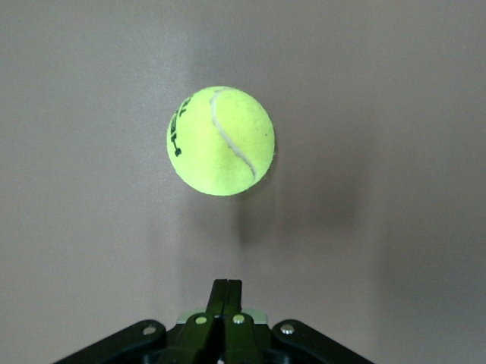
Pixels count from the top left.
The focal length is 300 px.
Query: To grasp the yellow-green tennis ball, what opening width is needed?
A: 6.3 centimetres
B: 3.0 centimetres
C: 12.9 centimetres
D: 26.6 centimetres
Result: A: 6.3 centimetres
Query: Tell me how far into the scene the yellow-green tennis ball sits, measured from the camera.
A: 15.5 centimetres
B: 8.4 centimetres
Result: A: 15.5 centimetres
